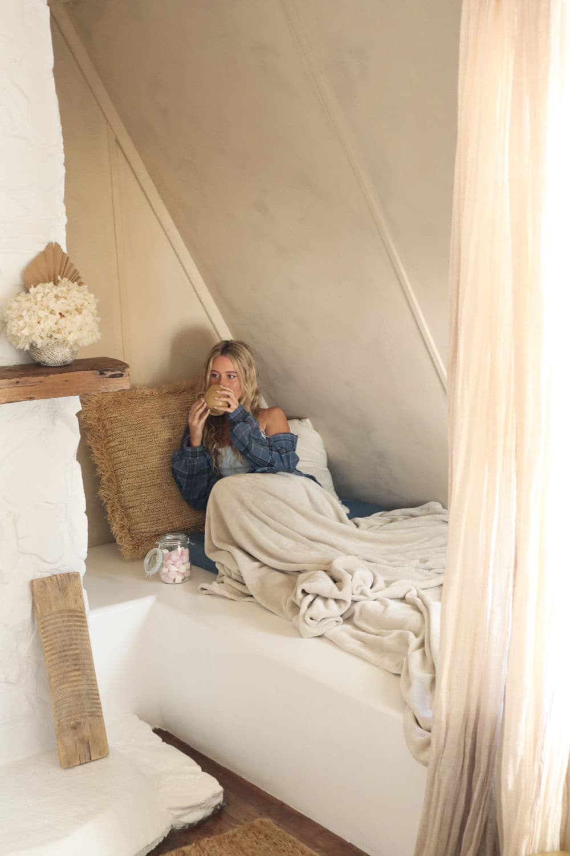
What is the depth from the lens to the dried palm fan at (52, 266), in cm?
226.6
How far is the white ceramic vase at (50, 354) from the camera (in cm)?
218.8
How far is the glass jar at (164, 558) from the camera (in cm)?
300.4
